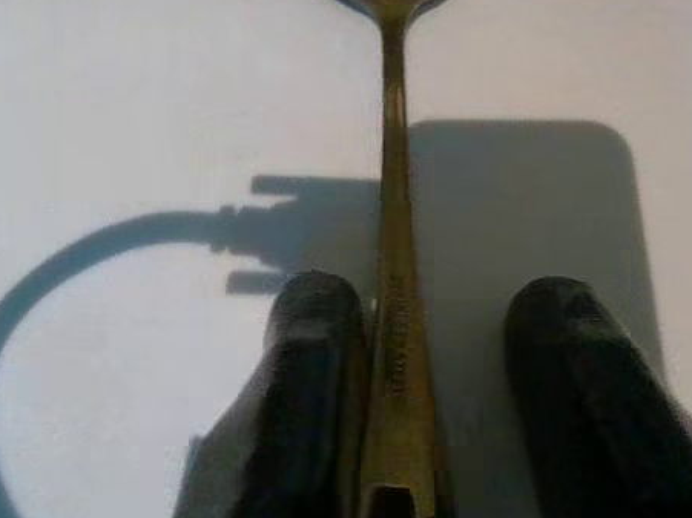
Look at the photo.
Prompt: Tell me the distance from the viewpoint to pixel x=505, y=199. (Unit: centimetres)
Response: 11.4 cm

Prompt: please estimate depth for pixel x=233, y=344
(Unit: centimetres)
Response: 10.5 cm

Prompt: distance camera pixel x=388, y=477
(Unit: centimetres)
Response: 9.0 cm

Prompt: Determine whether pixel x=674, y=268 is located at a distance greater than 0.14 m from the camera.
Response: Nope

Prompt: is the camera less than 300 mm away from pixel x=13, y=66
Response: Yep

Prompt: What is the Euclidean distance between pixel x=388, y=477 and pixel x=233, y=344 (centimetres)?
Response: 3.4 cm

